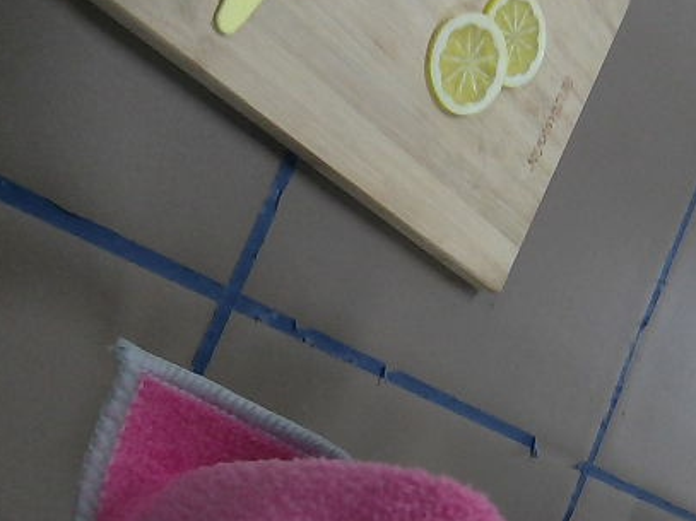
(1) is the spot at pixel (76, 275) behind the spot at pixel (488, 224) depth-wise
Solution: no
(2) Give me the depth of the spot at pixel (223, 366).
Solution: approximately 16.7 inches
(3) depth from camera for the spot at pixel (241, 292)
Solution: approximately 16.8 inches
